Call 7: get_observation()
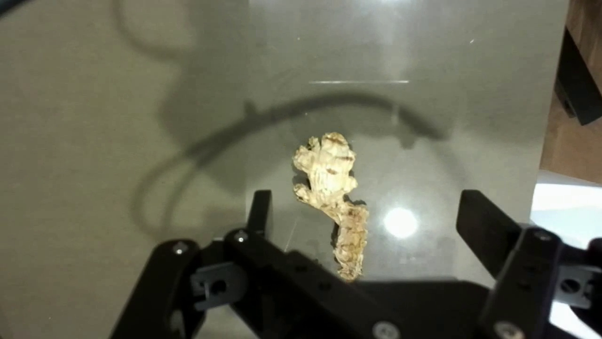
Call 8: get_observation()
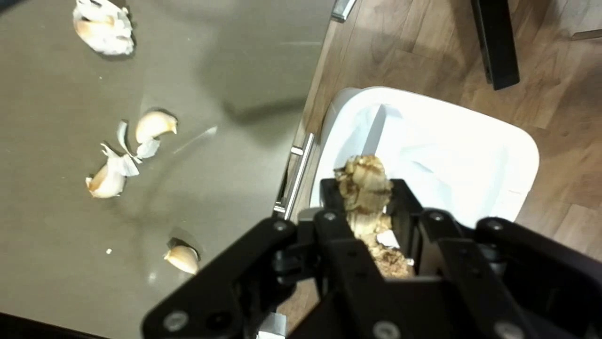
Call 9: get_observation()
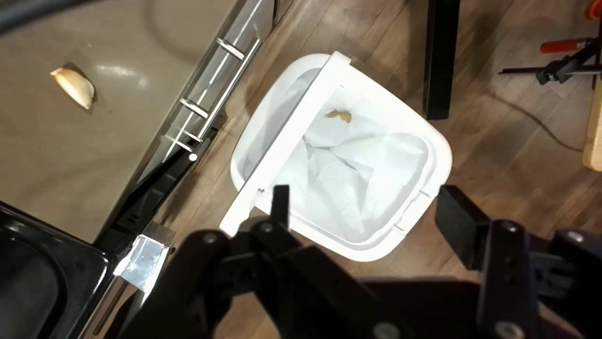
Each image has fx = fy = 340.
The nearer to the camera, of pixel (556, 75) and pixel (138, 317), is pixel (138, 317).
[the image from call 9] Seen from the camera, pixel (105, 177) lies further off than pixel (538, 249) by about 0.15 metres.
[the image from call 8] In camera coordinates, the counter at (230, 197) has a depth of 0.28 metres.
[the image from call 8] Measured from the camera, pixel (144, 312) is 0.31 metres away.
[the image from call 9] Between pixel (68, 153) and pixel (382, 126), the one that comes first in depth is pixel (68, 153).
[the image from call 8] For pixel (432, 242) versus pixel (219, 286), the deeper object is pixel (432, 242).
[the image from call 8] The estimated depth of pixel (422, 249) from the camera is 0.13 metres.
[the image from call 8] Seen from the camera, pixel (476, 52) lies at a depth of 1.07 metres.
